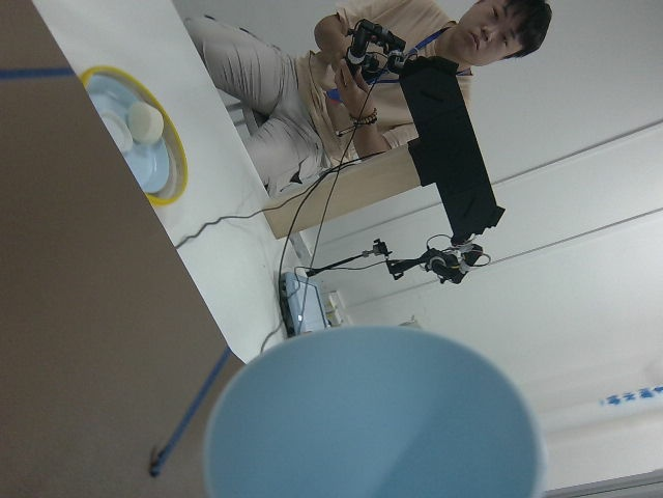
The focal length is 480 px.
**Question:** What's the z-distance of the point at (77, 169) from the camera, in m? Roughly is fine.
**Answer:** 0.50 metres

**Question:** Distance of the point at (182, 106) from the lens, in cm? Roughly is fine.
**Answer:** 101 centimetres

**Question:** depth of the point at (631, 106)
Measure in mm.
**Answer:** 2183 millimetres

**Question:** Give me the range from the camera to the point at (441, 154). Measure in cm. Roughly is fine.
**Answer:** 111 centimetres

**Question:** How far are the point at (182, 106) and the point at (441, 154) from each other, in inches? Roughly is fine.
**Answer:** 23 inches

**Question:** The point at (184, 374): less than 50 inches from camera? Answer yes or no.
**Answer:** yes

